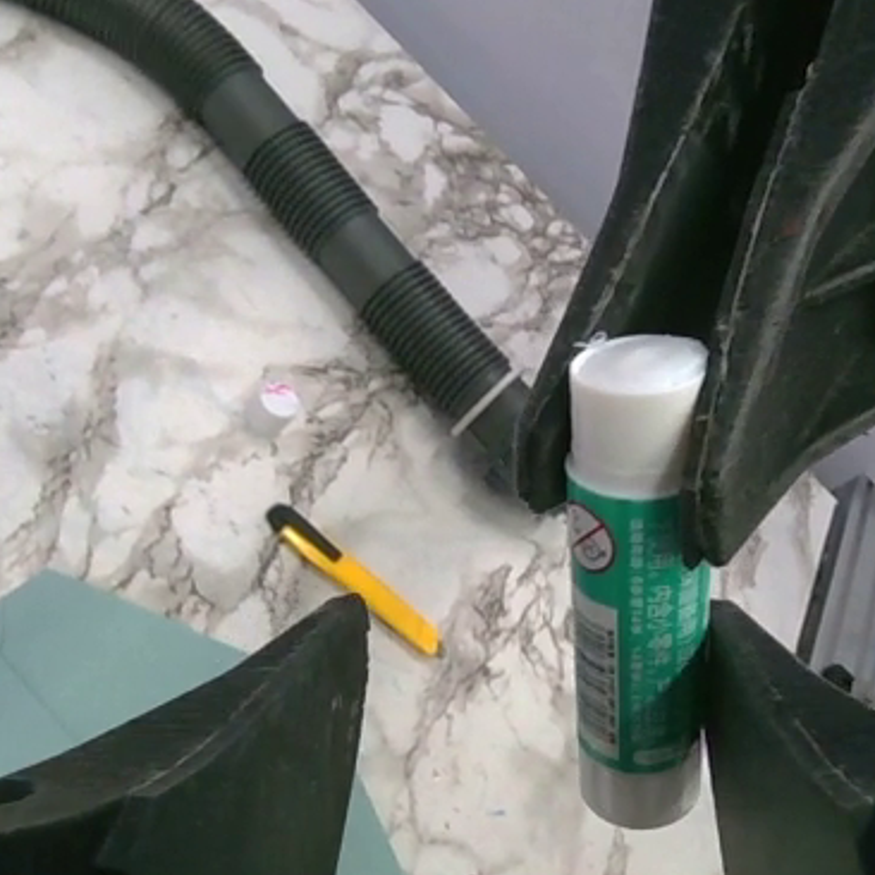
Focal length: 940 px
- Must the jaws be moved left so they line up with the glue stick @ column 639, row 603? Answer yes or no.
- no
